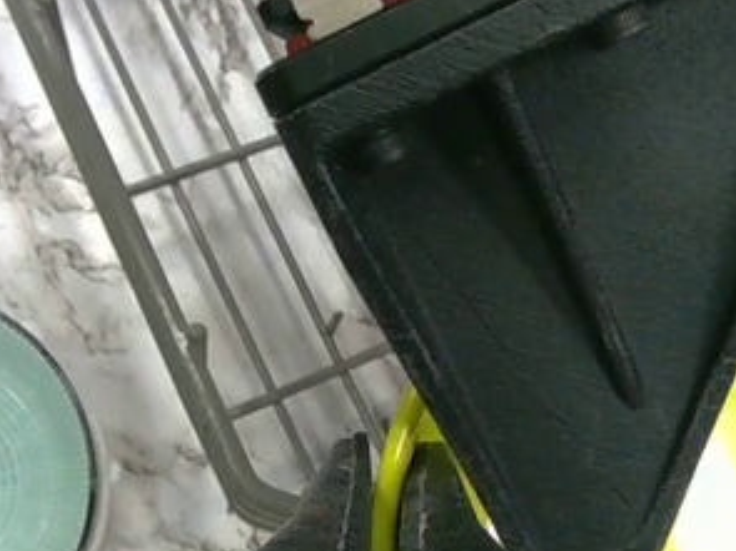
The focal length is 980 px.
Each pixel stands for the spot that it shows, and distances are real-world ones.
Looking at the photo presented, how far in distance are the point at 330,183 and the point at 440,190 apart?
16 millimetres

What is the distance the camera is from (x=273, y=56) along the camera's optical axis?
417mm

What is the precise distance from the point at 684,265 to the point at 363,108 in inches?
1.75

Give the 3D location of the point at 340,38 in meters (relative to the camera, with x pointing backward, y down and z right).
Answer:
(-0.101, -0.024, -0.003)

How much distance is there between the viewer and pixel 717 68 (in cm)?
11.2

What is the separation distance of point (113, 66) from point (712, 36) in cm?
33.0

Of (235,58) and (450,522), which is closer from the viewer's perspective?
(450,522)

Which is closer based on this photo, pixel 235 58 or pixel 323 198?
pixel 323 198

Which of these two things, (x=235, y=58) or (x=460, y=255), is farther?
(x=235, y=58)

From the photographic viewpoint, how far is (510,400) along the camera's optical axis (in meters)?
0.12

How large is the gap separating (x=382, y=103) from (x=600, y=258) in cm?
3.4

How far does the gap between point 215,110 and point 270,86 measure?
309 mm

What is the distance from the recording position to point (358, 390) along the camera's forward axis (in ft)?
1.23

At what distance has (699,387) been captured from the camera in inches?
4.74

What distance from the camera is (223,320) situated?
1.246 feet

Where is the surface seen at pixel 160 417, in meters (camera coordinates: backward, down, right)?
(-0.363, 0.053, -0.075)

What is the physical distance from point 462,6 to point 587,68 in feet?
0.07

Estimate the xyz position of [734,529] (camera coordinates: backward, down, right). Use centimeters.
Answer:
(-17.2, 4.7, 6.7)

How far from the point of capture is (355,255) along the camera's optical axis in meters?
0.11

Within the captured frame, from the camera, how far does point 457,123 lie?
0.11 metres

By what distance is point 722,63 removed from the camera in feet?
0.37
